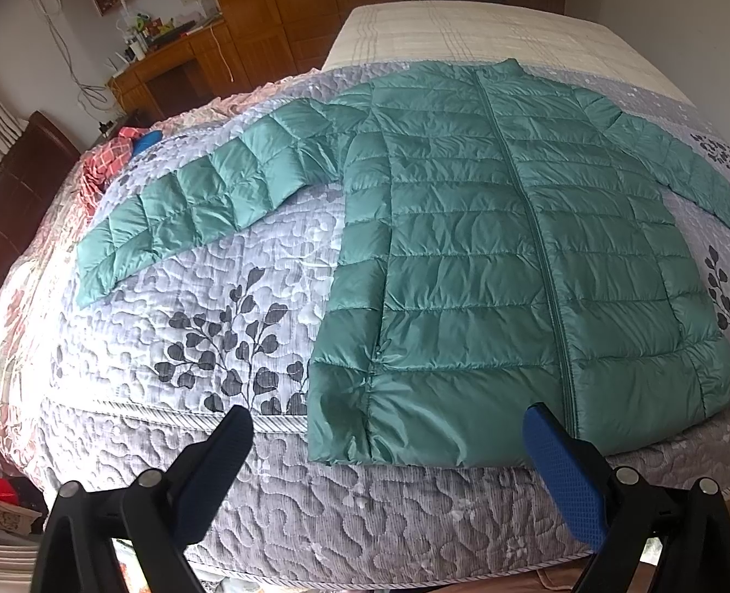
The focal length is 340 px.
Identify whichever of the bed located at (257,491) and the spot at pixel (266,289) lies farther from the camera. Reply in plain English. Probably the spot at pixel (266,289).
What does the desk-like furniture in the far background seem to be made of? Brown wood
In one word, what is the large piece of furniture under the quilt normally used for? Sleeping
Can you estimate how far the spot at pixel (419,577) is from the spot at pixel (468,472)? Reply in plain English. roughly 10.4 centimetres
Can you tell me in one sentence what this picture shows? A green quilted puffer jacket is laid out flat on a bed with a grey patterned quilt, with two dark gripper fingers reaching in from the bottom of the view.
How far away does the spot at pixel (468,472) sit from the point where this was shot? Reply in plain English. I'd say 23.7 centimetres.
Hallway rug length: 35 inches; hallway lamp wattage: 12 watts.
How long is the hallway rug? The hallway rug is 35 inches long.
